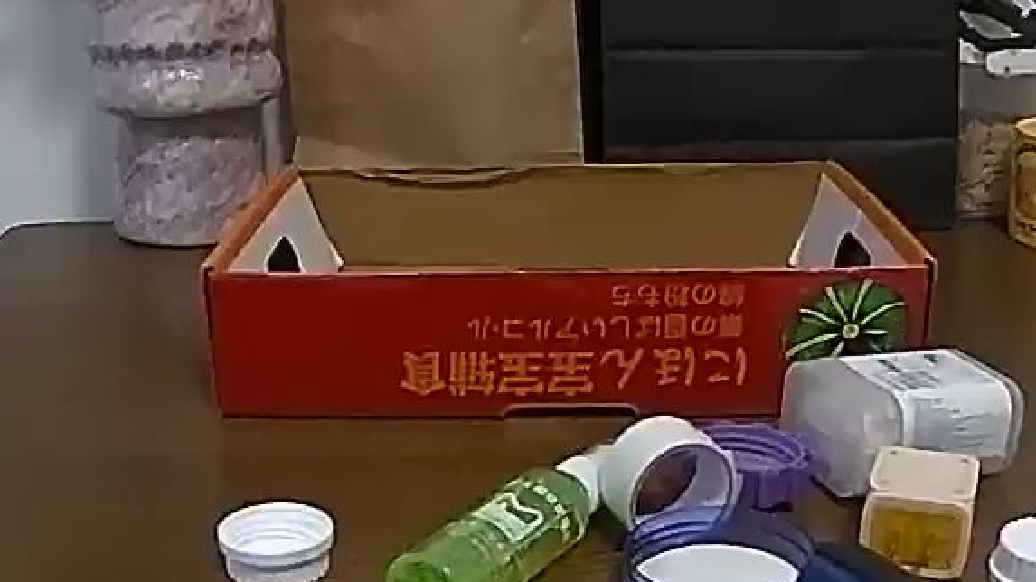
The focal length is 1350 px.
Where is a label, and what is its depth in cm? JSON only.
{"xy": [922, 405], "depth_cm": 48.9}
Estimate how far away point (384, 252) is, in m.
0.824
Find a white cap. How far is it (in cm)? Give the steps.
Position in the image: (279, 546)
Edge pixels: (216, 546), (333, 546)
Apparent span = 333 - 216 = 117 px
Actual span ≈ 4.1 cm
Depth = focal length × actual span / apparent span = 1350 × 4.1 / 117 = 47.3 cm
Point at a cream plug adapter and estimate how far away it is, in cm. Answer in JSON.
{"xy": [915, 510], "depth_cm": 43.2}
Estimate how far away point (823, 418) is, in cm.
51.1
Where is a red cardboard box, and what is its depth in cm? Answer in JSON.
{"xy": [565, 328], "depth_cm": 58.6}
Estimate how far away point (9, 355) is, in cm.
70.8
